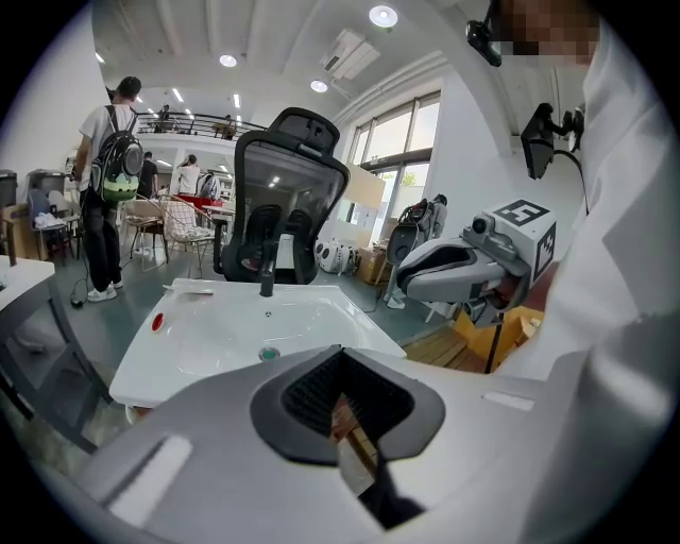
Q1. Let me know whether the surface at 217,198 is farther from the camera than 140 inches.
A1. no

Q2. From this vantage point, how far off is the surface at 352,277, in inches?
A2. 100.1 inches

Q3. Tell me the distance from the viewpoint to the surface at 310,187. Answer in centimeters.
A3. 66.6 centimeters

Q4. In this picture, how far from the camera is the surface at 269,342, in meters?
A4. 0.326 meters

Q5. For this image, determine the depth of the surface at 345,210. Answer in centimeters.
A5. 360.8 centimeters

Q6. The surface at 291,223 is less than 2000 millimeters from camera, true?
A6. yes

